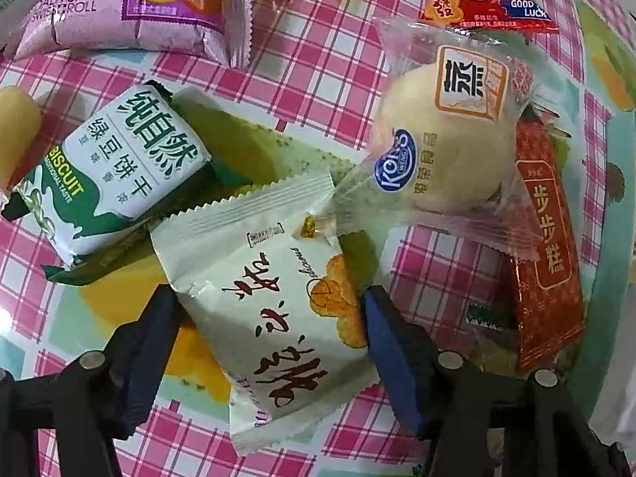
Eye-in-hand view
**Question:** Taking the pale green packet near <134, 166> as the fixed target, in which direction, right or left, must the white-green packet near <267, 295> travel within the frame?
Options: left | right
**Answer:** left

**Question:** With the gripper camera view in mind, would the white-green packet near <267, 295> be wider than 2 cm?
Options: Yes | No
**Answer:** Yes

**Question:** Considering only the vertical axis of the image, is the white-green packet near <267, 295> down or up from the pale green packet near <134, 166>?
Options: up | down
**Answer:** down

